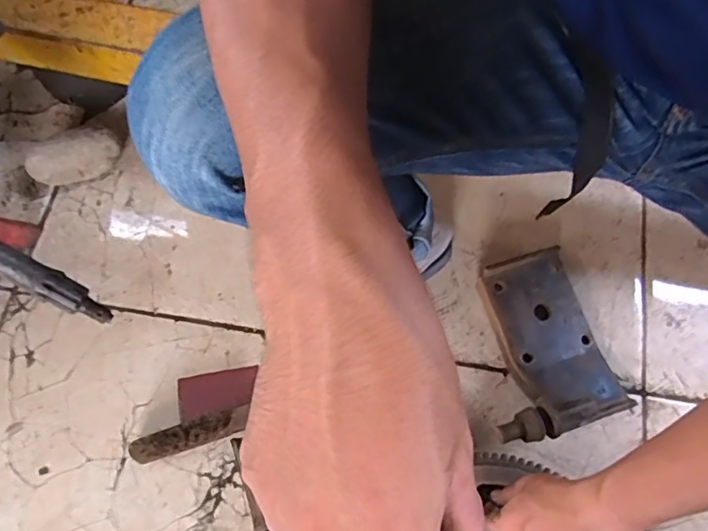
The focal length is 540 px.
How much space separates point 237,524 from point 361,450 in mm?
526

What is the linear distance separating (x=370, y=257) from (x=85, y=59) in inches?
26.27

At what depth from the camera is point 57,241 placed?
0.738m

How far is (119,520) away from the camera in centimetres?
61.2

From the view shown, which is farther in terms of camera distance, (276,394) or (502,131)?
(502,131)

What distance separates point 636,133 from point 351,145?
1.059ft

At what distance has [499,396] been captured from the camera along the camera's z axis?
0.630 metres

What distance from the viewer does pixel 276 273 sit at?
0.174 m

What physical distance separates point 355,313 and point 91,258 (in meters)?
0.676

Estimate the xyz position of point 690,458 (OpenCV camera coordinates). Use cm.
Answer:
(22.7, 13.0, 36.3)

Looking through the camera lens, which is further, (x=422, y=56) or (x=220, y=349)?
(x=220, y=349)

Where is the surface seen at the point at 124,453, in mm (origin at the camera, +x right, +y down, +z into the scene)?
(-271, 221, 634)

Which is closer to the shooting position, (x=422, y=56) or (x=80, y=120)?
(x=422, y=56)

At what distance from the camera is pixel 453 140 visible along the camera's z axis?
1.178 ft

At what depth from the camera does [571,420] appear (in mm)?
576

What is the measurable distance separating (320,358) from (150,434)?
548 mm

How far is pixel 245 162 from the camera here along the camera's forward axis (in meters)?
0.192

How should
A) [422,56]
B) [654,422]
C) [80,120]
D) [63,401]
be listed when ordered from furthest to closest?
1. [80,120]
2. [63,401]
3. [654,422]
4. [422,56]

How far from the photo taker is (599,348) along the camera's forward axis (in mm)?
640

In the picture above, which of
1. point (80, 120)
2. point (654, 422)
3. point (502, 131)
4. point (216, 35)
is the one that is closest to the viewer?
point (216, 35)

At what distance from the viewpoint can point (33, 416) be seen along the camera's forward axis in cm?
66.2

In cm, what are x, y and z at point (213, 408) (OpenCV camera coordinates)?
(-16.5, 16.8, 63.0)

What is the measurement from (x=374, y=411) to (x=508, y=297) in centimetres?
52.1
